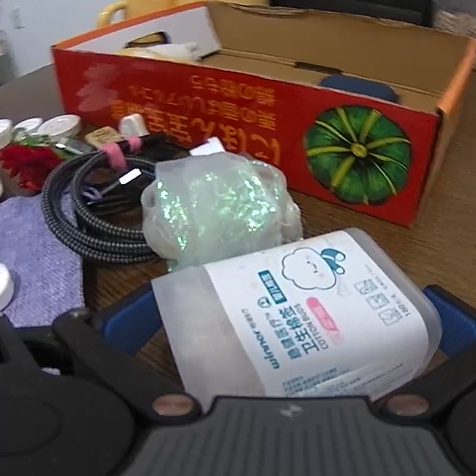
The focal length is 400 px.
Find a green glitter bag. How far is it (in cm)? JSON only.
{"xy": [215, 213], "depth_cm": 14.8}
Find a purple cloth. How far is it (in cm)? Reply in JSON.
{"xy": [18, 267], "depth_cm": 17.2}
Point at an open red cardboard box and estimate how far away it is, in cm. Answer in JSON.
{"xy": [237, 106], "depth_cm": 22.7}
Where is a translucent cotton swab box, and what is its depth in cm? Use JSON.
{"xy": [307, 315], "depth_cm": 10.2}
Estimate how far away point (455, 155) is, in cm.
29.1
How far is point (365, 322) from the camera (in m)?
0.10
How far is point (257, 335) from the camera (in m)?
0.10
